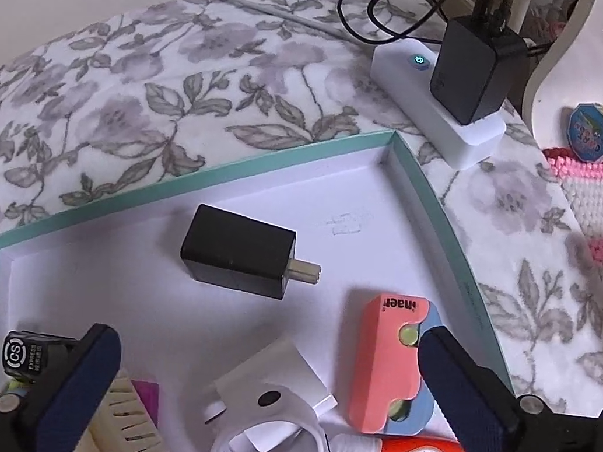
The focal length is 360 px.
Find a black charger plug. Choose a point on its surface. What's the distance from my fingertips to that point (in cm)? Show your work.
Where the fingertips would meet: pixel (269, 320), depth ≈ 12.9 cm
Black charger plug: pixel (239, 260), depth ≈ 16.1 cm
Ahead = object depth - fingertip depth = 16.1 - 12.9 = 3.2 cm
Right of the fingertips ≈ -1.3 cm
Down from the fingertips ≈ -1.9 cm
Total distance = sqrt(ahead^2 + right^2 + down^2) = sqrt(3.2^2 + (-1.3)^2 + (-1.9)^2) = 3.9 cm
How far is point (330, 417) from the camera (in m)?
0.157
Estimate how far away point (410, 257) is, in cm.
19.2
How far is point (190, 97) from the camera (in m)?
0.271
